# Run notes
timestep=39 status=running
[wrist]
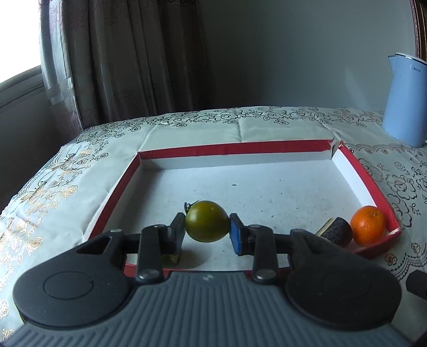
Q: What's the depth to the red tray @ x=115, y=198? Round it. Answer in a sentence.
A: I'd estimate 0.22m.
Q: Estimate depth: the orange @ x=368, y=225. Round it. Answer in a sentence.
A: It's roughly 0.14m from the lens.
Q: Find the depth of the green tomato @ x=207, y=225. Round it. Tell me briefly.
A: Approximately 0.13m.
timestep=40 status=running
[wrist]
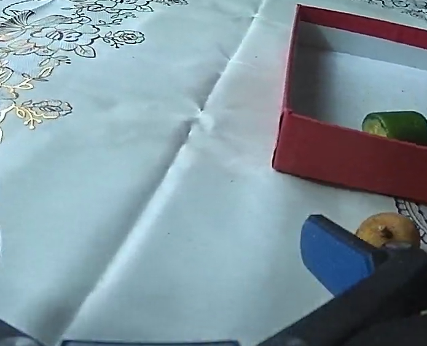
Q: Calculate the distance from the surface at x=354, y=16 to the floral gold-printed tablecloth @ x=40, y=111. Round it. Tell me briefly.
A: Just about 0.26m.
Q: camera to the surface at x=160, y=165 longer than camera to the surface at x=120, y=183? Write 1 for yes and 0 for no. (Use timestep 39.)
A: 1
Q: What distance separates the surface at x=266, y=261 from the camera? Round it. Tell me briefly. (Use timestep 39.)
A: Estimated at 0.07m.
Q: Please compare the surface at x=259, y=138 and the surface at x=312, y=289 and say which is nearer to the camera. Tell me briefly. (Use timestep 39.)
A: Should be the surface at x=312, y=289.
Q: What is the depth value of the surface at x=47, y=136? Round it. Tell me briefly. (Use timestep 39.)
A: Looks like 0.58m.
